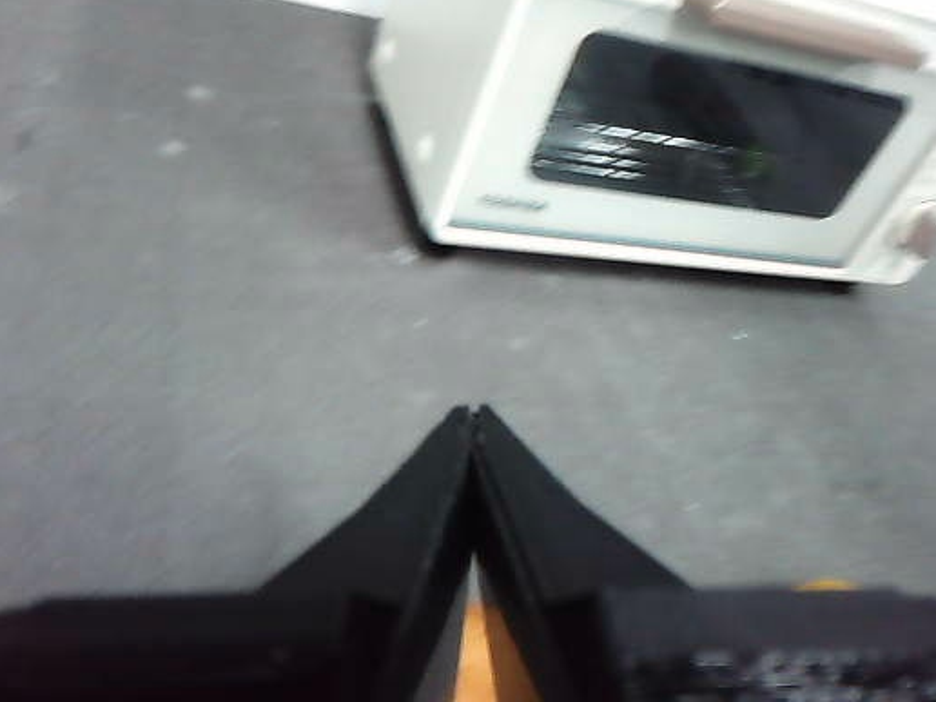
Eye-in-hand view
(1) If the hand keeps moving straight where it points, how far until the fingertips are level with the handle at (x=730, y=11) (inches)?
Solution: 11.1 in.
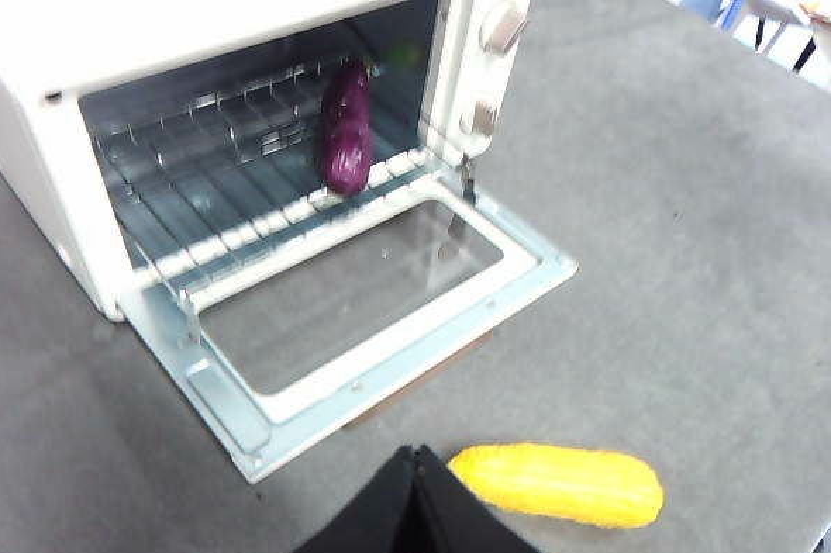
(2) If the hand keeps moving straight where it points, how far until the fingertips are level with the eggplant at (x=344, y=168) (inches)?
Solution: 15.4 in.
